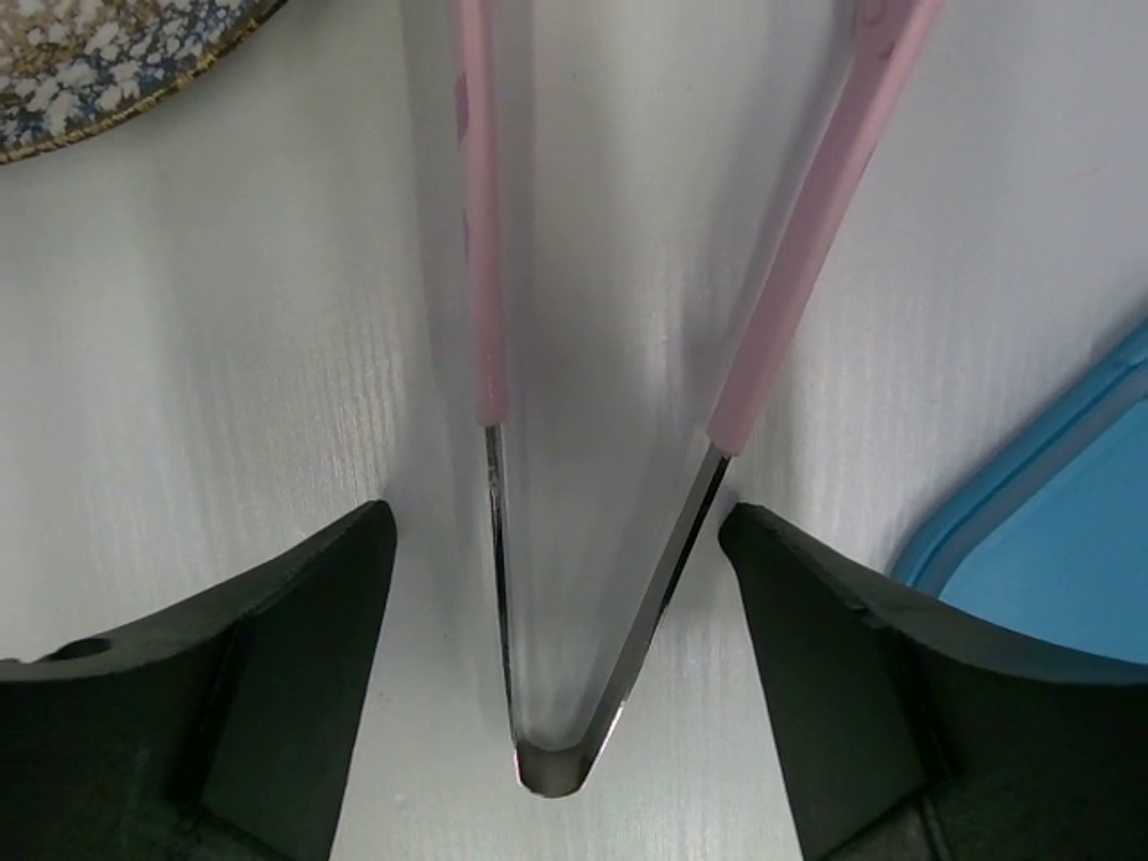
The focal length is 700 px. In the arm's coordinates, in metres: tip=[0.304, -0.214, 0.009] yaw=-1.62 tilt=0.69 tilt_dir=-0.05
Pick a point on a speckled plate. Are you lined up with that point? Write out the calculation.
Speckled plate: pixel (85, 63)
Where the gripper would land, going straight down: (567, 524)
Error right in the image ≈ -0.084 m
Error up in the image ≈ 0.087 m
Image right, in the arm's axes = (cos(yaw), sin(yaw)) = (cos(-1.62), sin(-1.62)) = (-0.049, -0.999)
Image up, in the arm's axes = (-sin(yaw), cos(yaw)) = (0.999, -0.049)
Move = error right * image right + error up * image up = -0.084 * (-0.049, -0.999) + 0.087 * (0.999, -0.049) = (0.091, 0.080) m
Target = tip + move = (0.304, -0.214) + (0.091, 0.080) = (0.395, -0.134) m
Distance to move = sqrt(0.091^2 + 0.080^2) = 0.121 m
Lined up (within 0.02 m)? 0.121 >= 0.02, so no
